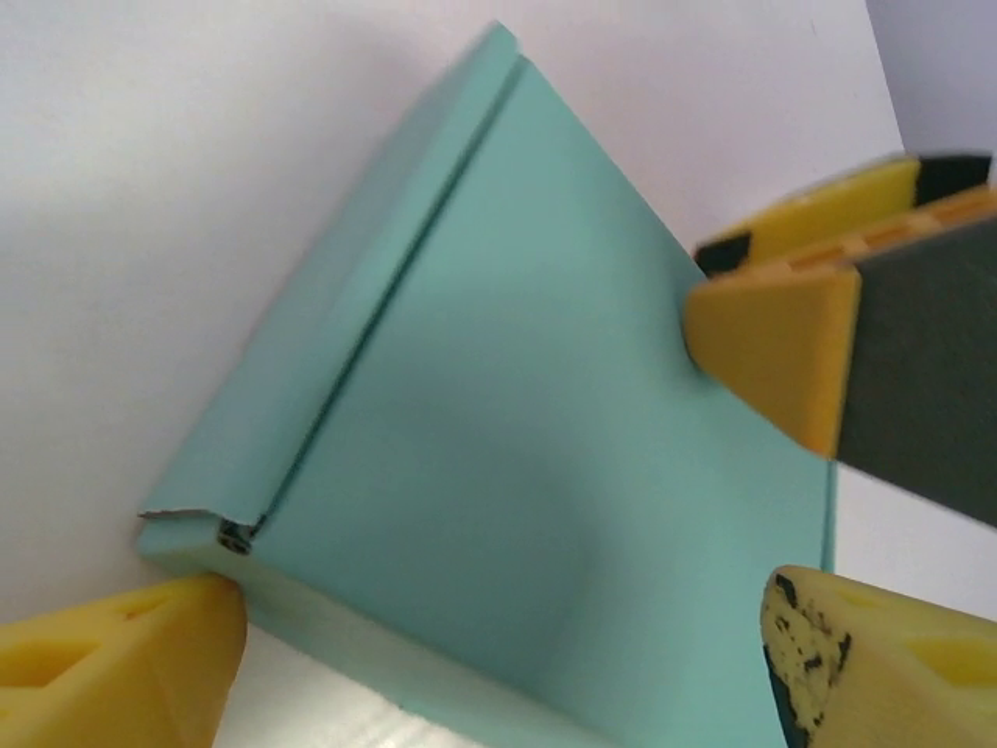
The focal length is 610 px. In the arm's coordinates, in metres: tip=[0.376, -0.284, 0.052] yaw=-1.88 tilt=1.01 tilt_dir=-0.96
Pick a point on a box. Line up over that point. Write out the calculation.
Box: pixel (469, 479)
Going straight down, the gripper lands at: (497, 600)
Offset right in the image ≈ -0.007 m
Offset up in the image ≈ 0.018 m
Image right, in the arm's axes = (cos(yaw), sin(yaw)) = (cos(-1.88), sin(-1.88)) = (-0.304, -0.953)
Image up, in the arm's axes = (-sin(yaw), cos(yaw)) = (0.953, -0.304)
Move = offset right · image right + offset up · image up = -0.007 · (-0.304, -0.953) + 0.018 · (0.953, -0.304) = (0.019, 0.001) m
Goal = tip + move = (0.376, -0.284) + (0.019, 0.001) = (0.395, -0.283) m
Distance to move = √(0.019² + 0.001²) = 0.019 m
Lined up to begin with (within 0.02 m)? 0.019 < 0.02, so yes
